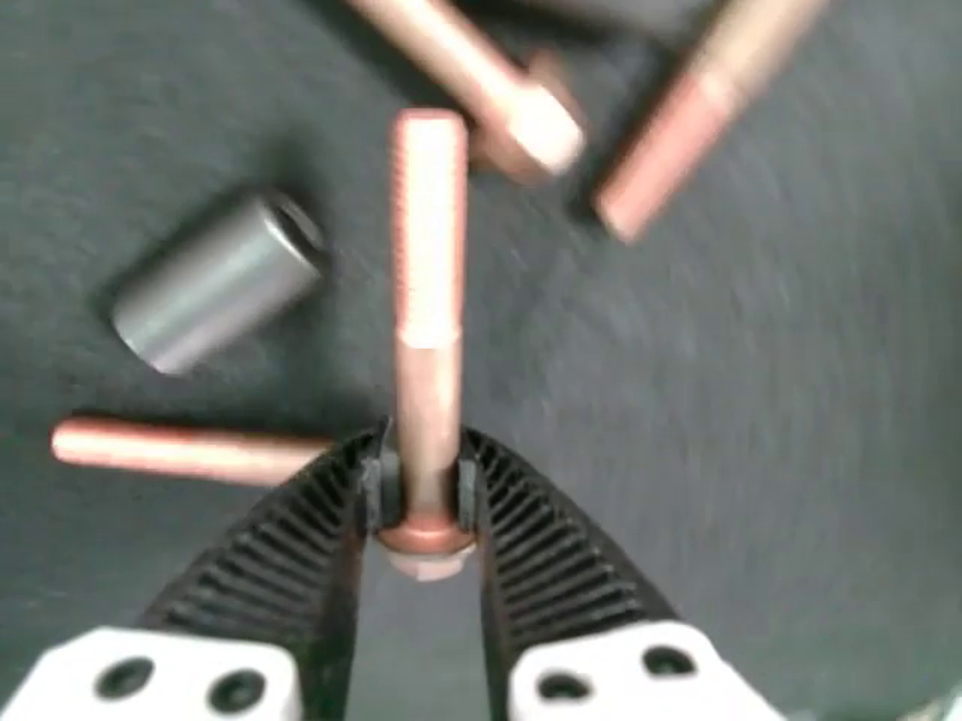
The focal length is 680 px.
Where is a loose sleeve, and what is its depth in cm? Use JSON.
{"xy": [218, 283], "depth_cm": 11.1}
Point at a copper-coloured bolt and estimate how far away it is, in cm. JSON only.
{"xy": [429, 301], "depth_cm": 10.2}
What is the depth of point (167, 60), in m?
0.105
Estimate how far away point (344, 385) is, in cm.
13.8
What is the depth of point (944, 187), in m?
0.126
